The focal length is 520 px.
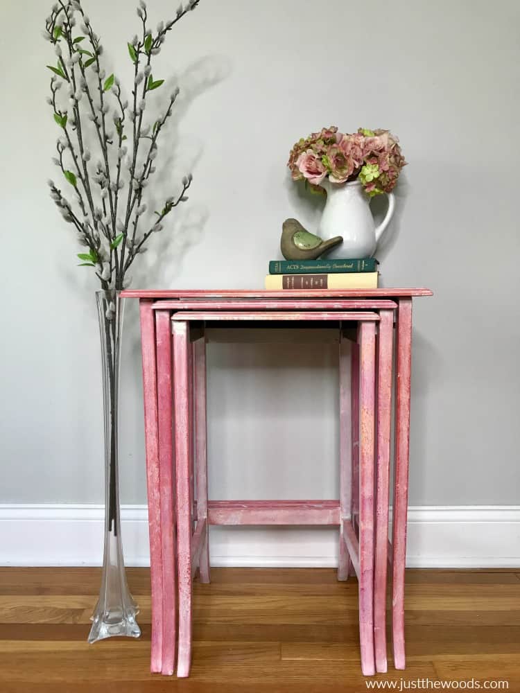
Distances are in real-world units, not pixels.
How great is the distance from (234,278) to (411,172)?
0.57 metres

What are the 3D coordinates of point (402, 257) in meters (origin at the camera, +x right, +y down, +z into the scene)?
(0.40, -0.25, 1.46)

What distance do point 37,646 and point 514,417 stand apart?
1349mm

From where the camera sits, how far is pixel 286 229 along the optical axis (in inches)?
48.6

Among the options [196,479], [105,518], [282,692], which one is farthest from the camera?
[196,479]

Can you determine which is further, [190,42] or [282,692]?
[190,42]

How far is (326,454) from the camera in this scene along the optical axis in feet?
4.91

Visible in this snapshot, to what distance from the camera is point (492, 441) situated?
4.92 ft

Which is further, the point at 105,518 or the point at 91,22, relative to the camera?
the point at 91,22

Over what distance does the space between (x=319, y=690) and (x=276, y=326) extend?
0.77 meters

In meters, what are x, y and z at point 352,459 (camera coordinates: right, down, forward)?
(0.25, 0.30, 1.40)

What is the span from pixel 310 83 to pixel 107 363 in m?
0.94

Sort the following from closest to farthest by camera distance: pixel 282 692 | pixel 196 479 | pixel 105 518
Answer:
pixel 282 692 < pixel 105 518 < pixel 196 479

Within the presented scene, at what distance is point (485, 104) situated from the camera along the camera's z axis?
1427 millimetres

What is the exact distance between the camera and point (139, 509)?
151 cm

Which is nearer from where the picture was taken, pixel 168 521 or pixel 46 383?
pixel 168 521

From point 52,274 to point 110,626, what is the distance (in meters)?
0.93

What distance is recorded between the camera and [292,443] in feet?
4.91

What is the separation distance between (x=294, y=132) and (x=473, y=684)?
4.44 ft

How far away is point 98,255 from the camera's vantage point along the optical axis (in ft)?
3.65

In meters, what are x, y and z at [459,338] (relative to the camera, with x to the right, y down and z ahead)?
(0.57, -0.02, 1.48)

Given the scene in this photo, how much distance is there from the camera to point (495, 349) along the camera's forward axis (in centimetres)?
148

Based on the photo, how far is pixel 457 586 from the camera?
139cm
